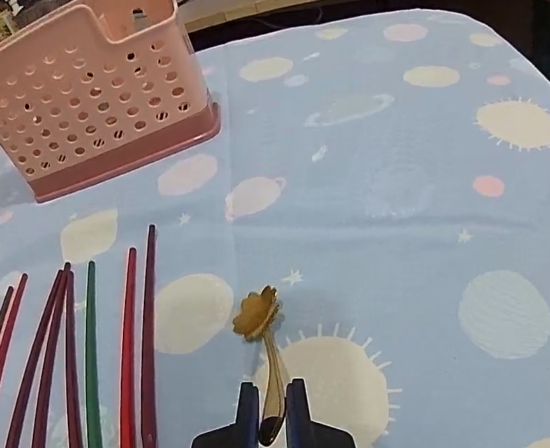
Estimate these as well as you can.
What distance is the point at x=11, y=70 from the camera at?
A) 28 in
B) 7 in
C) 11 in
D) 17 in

C

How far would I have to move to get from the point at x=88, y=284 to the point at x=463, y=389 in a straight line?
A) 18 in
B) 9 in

B

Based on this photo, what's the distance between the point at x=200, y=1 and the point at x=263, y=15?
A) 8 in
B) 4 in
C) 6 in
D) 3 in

C

